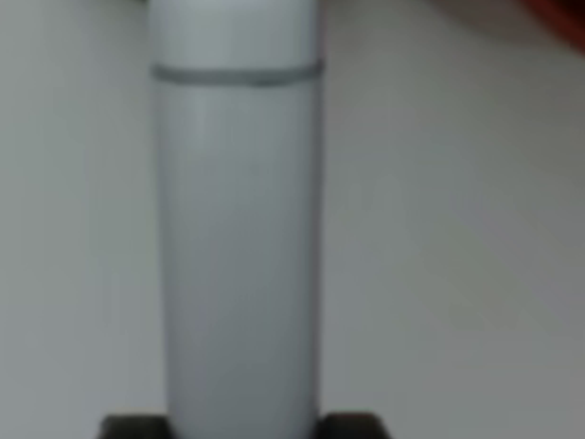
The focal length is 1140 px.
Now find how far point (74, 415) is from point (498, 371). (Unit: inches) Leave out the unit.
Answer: 4.2
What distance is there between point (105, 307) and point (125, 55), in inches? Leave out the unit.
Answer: 2.3
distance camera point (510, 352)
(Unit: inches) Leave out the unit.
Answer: 11.5
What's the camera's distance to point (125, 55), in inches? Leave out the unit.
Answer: 10.0
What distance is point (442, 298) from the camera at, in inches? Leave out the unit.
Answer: 11.2
